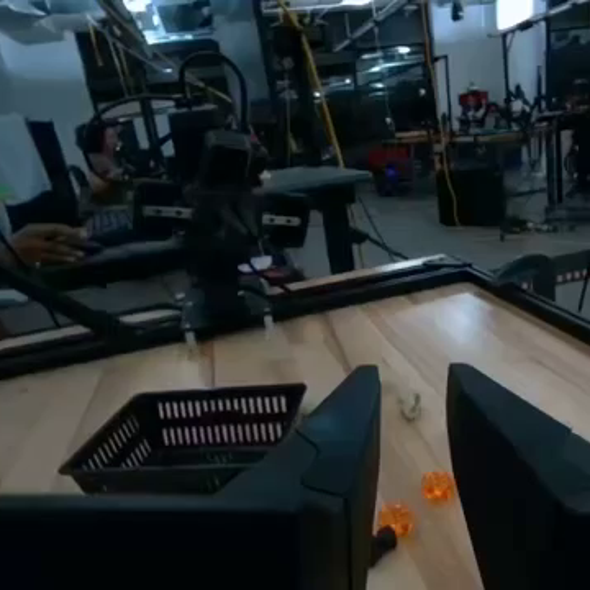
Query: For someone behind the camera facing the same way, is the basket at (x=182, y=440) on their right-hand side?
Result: no
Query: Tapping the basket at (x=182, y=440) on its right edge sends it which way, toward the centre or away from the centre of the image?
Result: away from the centre
